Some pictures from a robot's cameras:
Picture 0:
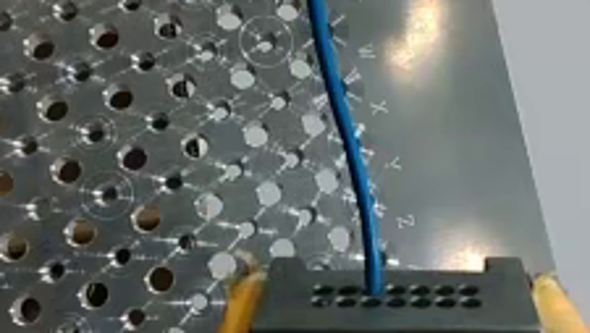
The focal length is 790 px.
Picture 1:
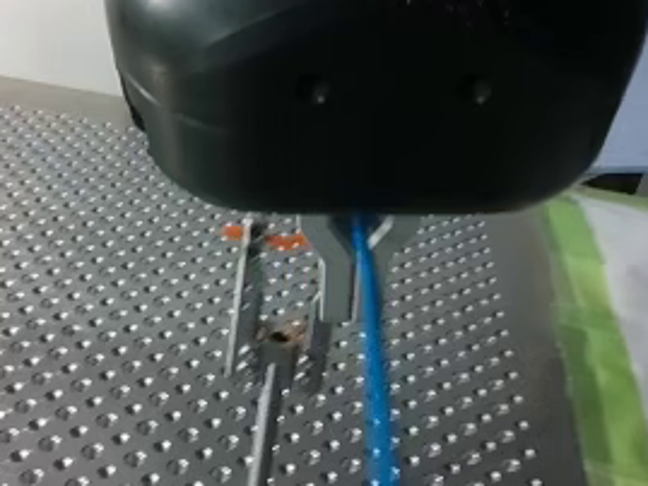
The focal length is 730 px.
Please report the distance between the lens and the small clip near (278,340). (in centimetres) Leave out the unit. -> 23.8
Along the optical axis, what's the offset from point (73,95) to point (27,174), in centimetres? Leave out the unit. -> -13.6
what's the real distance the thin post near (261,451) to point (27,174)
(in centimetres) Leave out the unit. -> 36.6
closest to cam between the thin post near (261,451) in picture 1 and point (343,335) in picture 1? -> thin post near (261,451) in picture 1
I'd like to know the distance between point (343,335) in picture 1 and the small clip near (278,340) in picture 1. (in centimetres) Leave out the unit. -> 20.0
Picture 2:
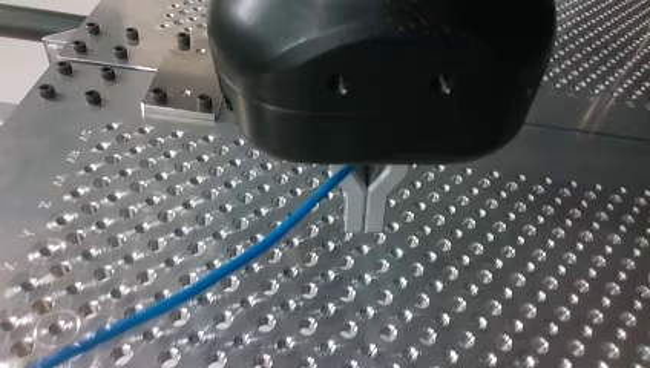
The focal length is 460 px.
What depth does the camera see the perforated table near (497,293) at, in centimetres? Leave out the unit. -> 25.9
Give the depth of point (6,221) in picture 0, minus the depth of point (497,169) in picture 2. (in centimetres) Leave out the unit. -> -8.2
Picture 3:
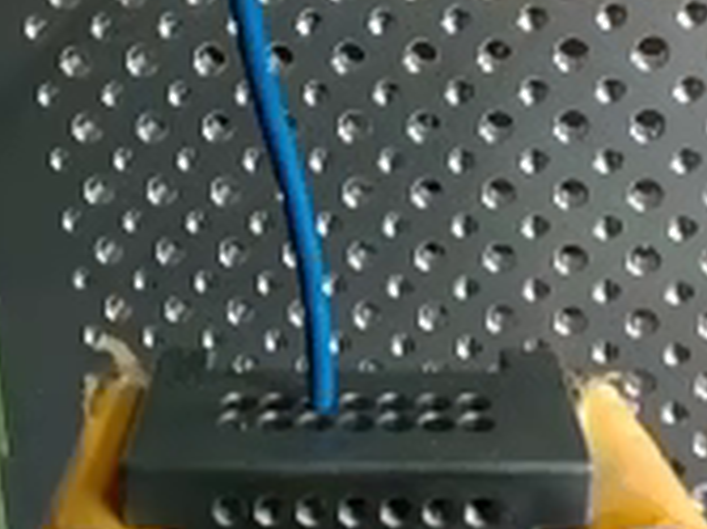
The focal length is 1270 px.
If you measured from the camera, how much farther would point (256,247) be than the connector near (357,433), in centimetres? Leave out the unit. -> 26.5
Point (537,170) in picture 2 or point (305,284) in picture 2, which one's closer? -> point (305,284) in picture 2
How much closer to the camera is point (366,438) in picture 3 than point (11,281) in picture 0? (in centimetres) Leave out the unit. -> 13.7
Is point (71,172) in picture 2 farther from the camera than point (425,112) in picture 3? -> No
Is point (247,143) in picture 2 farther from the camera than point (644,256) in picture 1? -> No
